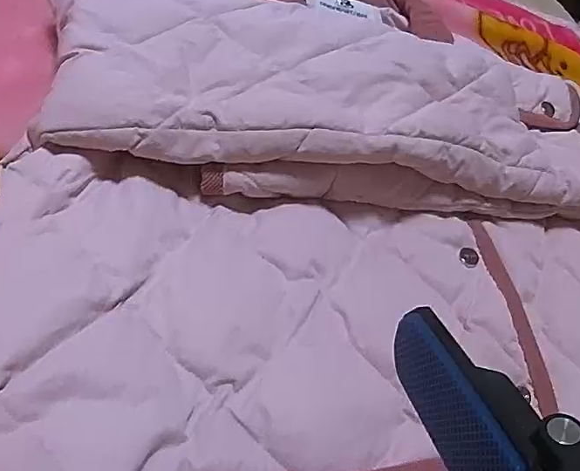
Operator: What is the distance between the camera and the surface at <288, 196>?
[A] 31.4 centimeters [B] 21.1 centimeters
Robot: A
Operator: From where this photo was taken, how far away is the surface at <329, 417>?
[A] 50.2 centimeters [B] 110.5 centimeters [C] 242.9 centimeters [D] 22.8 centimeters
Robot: D
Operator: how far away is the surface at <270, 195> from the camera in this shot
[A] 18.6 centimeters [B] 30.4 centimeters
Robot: B
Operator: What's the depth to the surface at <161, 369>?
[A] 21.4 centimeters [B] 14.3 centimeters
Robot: A
